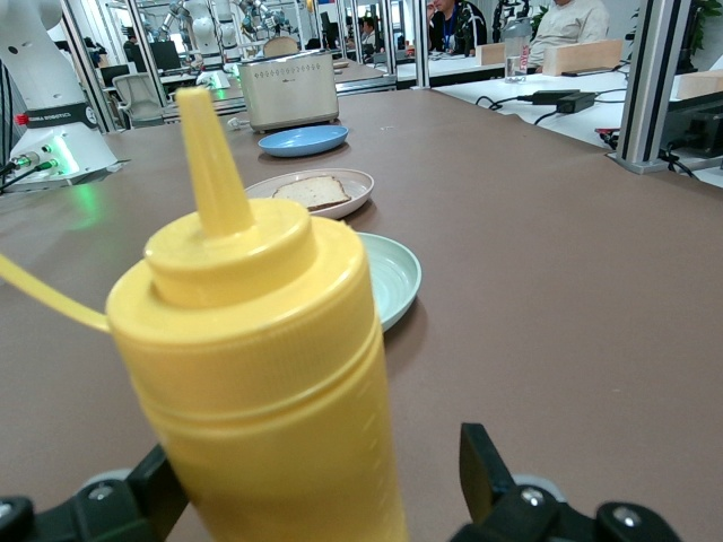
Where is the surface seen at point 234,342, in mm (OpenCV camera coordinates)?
(-22, 12, 75)

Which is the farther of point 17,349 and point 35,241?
point 35,241

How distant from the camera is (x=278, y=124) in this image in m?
1.164

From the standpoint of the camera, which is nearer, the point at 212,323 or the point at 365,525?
the point at 212,323

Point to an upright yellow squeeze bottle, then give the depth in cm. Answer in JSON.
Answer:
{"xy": [266, 373], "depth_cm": 7.9}

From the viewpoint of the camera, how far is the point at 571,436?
0.792 ft

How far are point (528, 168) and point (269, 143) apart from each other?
0.566 metres

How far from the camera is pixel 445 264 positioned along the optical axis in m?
0.432

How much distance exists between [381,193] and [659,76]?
0.388 m

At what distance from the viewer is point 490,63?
7.585 feet

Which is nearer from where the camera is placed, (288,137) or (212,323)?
(212,323)

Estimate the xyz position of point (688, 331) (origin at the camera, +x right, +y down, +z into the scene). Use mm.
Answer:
(228, 41, 304)

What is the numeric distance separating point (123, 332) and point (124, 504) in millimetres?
51

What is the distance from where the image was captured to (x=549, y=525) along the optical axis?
95mm

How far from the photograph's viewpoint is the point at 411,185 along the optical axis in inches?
25.75

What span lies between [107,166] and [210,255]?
1.121 m

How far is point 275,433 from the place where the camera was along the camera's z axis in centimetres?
8.4

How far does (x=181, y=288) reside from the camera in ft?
0.267
